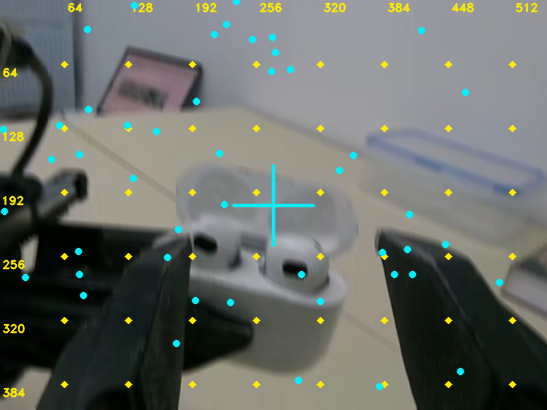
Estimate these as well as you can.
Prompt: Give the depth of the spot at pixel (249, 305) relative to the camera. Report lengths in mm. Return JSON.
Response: {"estimate_mm": 113}

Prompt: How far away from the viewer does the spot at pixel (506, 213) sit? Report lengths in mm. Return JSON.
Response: {"estimate_mm": 501}

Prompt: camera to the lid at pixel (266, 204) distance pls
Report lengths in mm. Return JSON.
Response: {"estimate_mm": 123}

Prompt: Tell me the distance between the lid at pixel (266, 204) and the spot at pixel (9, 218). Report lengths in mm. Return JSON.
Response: {"estimate_mm": 73}

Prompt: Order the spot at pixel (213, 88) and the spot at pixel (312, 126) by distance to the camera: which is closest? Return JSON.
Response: {"estimate": "spot at pixel (312, 126)"}

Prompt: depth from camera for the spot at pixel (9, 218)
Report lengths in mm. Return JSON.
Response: {"estimate_mm": 123}

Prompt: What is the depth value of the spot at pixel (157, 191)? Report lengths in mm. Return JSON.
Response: {"estimate_mm": 507}

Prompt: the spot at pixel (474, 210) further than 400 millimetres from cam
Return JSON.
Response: {"estimate": true}

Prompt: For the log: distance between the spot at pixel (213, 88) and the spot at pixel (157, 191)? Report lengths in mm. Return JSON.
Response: {"estimate_mm": 551}

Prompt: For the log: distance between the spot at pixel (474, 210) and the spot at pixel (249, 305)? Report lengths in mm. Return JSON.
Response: {"estimate_mm": 464}

